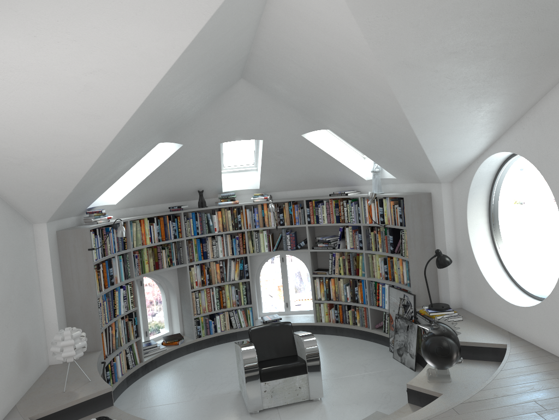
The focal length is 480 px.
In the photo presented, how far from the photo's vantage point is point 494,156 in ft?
15.8

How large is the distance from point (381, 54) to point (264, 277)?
29037 mm

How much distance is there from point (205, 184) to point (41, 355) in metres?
3.16

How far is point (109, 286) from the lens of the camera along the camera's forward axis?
5828 millimetres

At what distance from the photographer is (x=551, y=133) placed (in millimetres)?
3921

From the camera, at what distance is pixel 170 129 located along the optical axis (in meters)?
5.18

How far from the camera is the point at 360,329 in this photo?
22.6 feet

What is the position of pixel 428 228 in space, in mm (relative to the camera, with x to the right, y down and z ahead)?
(1812, 398, 5874)

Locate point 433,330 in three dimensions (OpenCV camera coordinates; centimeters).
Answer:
(134, 117, 421)

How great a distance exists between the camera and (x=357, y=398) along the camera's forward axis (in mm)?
5137

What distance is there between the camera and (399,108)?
3.84 meters

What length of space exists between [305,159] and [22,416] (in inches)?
173

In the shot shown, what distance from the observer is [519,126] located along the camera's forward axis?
14.1 ft

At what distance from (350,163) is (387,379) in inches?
110

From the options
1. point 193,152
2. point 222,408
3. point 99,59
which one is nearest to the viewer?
point 99,59

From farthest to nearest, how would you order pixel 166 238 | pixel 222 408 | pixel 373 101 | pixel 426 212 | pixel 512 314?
pixel 166 238 → pixel 426 212 → pixel 222 408 → pixel 512 314 → pixel 373 101

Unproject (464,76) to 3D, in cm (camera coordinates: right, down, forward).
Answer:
(134, -86, 350)

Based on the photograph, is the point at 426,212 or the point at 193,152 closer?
the point at 426,212

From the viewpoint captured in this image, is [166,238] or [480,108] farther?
[166,238]

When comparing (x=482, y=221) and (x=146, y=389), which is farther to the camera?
(x=146, y=389)

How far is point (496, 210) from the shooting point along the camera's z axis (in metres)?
19.3

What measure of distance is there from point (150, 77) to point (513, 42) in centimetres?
237

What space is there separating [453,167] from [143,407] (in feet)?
14.1
